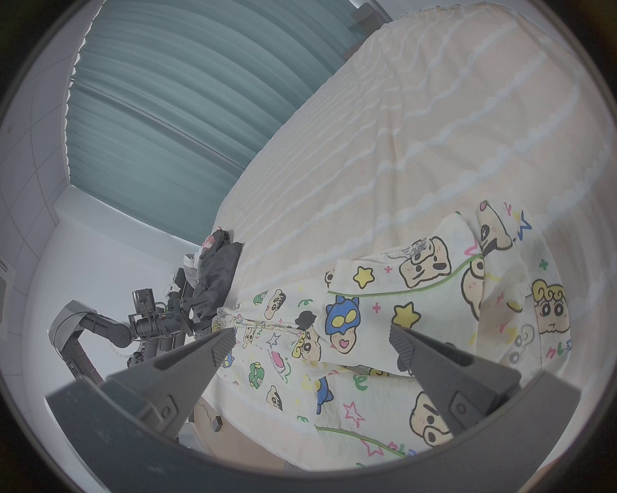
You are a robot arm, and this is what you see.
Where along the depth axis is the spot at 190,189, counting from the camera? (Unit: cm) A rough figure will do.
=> ~162 cm
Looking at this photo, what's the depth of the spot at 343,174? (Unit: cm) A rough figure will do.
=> ~28 cm
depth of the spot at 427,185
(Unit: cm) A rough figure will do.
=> ~16 cm
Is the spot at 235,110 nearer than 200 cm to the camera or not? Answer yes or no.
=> yes
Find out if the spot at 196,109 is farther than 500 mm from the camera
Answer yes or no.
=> yes
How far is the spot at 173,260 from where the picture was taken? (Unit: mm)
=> ~2054 mm
